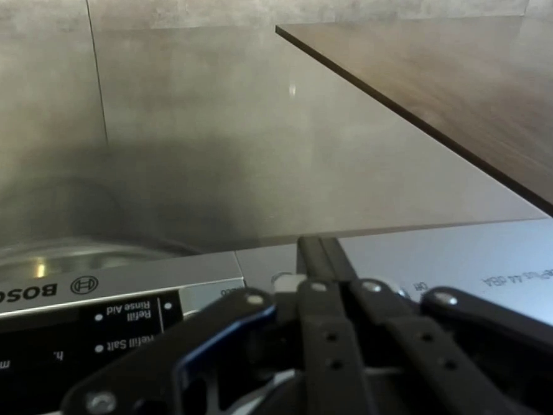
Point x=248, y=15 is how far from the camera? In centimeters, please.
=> Point x=248, y=15 sits about 86.2 cm away.
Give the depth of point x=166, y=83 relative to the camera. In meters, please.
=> Around 0.517 m.
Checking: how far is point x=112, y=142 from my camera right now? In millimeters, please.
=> Depth: 373 mm.
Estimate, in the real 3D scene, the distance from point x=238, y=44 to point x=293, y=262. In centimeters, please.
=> Looks like 55.2 cm.
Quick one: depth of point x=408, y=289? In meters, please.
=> It's about 0.217 m away.
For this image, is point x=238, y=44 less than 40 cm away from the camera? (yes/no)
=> no
